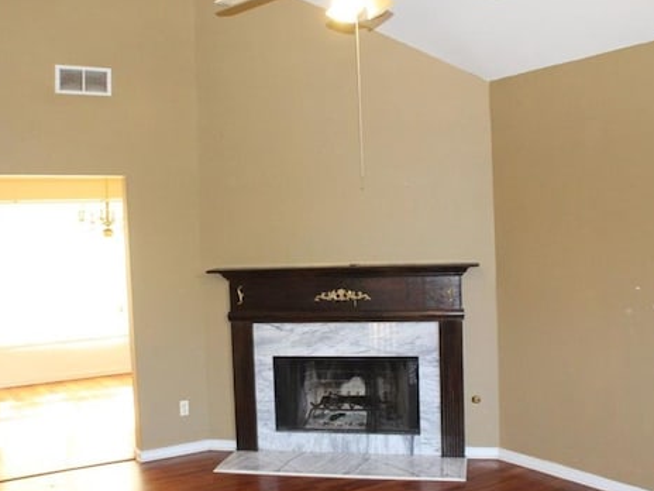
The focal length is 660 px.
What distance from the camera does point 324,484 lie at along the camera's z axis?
4.12m

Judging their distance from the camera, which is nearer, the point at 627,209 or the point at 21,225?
the point at 627,209

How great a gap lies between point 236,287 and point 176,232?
0.59m

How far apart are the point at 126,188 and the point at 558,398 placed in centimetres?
319

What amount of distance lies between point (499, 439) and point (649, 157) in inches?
81.2

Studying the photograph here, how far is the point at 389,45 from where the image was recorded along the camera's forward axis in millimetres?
4569

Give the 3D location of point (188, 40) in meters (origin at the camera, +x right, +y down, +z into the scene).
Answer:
(-1.01, -1.49, 4.77)

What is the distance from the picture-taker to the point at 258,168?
477 centimetres

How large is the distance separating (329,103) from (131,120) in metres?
1.39

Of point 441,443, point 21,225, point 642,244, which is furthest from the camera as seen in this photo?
point 21,225

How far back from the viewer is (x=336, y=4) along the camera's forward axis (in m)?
2.76

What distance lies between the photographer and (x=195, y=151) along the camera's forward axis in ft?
15.8

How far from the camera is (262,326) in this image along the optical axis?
15.6ft

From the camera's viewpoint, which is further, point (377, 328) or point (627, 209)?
point (377, 328)

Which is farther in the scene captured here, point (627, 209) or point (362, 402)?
point (362, 402)

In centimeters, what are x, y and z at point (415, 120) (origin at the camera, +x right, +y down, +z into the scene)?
(60, -85, 457)

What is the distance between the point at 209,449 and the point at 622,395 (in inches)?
111

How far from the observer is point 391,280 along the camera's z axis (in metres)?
4.53

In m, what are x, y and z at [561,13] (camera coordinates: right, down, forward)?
(1.27, -1.26, 3.67)

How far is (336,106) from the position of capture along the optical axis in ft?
15.3

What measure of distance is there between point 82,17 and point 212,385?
2748mm

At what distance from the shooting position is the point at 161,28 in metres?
4.67

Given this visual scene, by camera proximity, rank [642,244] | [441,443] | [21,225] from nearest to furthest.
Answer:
[642,244], [441,443], [21,225]
